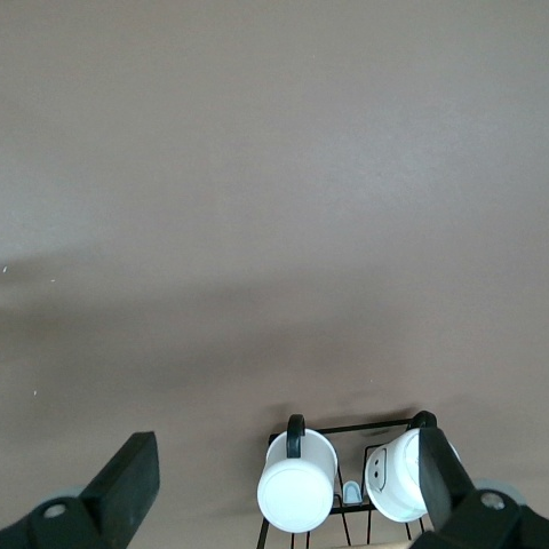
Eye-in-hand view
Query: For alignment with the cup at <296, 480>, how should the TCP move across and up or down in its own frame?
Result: 10 mm to the left / 202 mm down
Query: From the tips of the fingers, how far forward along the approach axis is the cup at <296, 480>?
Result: 301 mm
